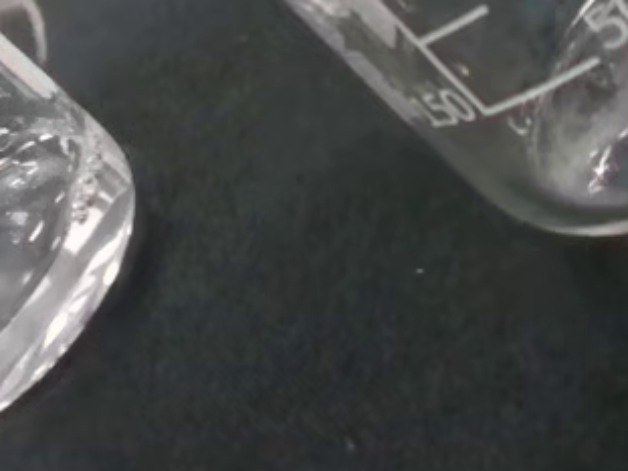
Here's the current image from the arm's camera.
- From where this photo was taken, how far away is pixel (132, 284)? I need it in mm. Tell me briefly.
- Approximately 190 mm.
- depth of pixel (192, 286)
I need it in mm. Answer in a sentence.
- Its depth is about 180 mm.
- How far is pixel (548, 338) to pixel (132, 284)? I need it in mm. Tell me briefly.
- Looks like 76 mm.
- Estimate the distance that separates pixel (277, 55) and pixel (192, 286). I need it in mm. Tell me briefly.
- approx 47 mm
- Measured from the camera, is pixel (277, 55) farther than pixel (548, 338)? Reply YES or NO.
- YES
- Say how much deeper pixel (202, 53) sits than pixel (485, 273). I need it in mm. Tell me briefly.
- Approximately 74 mm.
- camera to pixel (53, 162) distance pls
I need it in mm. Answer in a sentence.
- Pixel (53, 162) sits about 188 mm away.
